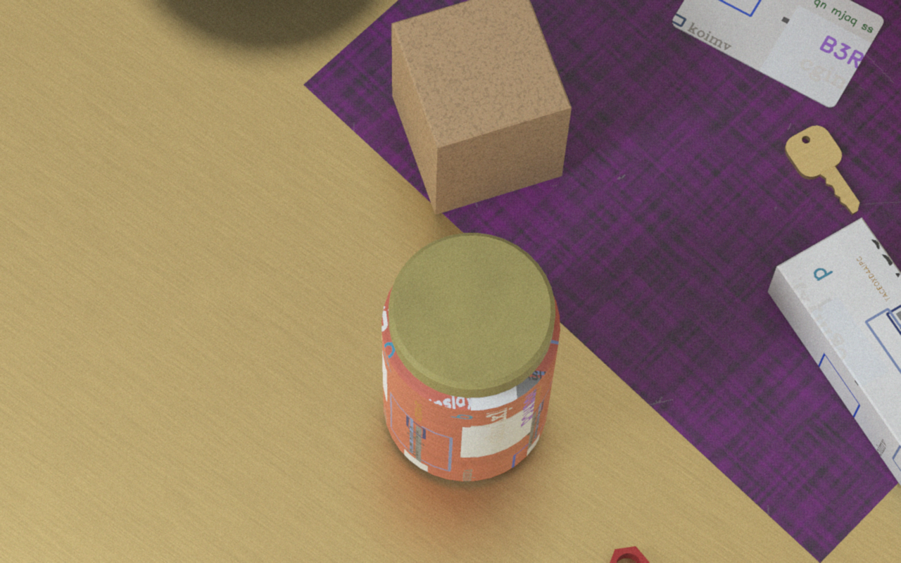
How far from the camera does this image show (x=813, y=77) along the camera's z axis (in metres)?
1.256

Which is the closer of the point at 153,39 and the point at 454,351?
the point at 454,351

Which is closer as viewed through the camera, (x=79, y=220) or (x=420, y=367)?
(x=420, y=367)

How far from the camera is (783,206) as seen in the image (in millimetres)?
1234

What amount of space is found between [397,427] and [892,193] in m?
0.260

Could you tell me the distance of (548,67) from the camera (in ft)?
3.843

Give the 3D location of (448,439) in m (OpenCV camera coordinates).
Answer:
(-0.001, 0.066, 1.126)

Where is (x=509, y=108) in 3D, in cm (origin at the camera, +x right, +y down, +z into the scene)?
(2.6, -7.5, 116.4)

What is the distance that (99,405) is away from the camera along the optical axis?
3.921 feet

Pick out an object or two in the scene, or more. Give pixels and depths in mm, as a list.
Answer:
- jar (469,356): 1073 mm
- box (479,100): 1165 mm

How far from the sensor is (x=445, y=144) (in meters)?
1.158

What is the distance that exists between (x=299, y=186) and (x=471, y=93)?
11.0 centimetres

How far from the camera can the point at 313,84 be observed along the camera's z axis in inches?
49.28

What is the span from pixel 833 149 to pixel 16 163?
37.4 centimetres

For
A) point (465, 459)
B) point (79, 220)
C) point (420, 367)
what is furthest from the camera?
point (79, 220)

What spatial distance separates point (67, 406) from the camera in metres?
1.195

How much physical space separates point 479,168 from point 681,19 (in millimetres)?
140

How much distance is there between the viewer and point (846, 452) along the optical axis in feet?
3.913
